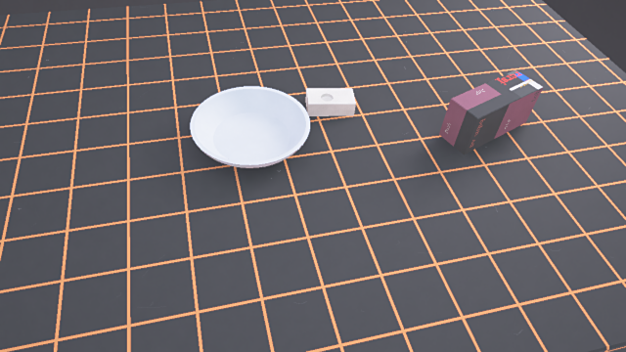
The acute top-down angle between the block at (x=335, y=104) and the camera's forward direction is 82 deg.
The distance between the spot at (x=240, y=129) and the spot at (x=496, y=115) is 31.4 centimeters.
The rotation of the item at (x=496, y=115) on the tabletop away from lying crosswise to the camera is 34 deg.
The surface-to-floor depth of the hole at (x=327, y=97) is 0.5 centimeters.
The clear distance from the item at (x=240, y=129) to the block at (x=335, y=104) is 1.6 centimeters.
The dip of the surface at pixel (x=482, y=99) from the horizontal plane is 0 deg.
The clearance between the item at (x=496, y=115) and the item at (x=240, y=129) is 17.0 centimeters.
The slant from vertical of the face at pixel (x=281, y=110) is 46 deg.
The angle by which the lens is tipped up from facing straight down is 43 deg.
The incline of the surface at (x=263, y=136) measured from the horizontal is 0 deg.
